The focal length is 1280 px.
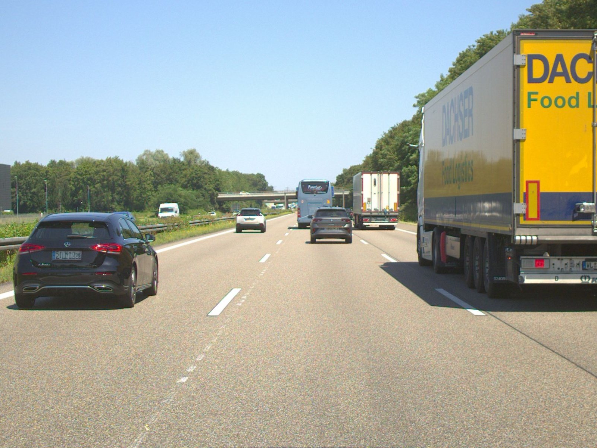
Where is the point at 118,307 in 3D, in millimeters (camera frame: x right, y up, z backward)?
(-2427, -1112, -17249)

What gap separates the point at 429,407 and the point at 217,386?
2061mm

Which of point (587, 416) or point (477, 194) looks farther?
point (477, 194)

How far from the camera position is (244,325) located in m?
16.5

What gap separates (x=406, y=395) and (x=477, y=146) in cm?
1346

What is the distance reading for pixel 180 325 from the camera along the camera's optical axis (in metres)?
16.5

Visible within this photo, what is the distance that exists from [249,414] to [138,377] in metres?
2.40

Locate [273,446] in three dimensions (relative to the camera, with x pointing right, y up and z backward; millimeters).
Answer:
(-163, -1421, -8238)

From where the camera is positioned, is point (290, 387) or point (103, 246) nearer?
point (290, 387)

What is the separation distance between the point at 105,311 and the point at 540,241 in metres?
6.40

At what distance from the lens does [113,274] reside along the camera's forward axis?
1699 centimetres

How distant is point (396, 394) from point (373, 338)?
14.7ft

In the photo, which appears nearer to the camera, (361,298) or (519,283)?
(519,283)

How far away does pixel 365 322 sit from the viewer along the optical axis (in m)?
16.9

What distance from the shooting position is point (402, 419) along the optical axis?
924 centimetres

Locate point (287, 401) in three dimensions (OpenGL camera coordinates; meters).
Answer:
(-0.08, -1.40, -10.10)

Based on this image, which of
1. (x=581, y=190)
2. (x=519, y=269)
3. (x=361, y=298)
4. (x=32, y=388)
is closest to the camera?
(x=32, y=388)

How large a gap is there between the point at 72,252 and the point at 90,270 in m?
0.40

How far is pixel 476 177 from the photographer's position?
923 inches

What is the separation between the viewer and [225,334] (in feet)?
50.4

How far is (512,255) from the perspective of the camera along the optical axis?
19.4m

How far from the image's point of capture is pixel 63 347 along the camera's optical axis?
14.0 meters

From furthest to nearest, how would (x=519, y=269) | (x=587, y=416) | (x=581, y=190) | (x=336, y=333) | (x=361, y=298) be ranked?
(x=361, y=298) → (x=519, y=269) → (x=581, y=190) → (x=336, y=333) → (x=587, y=416)
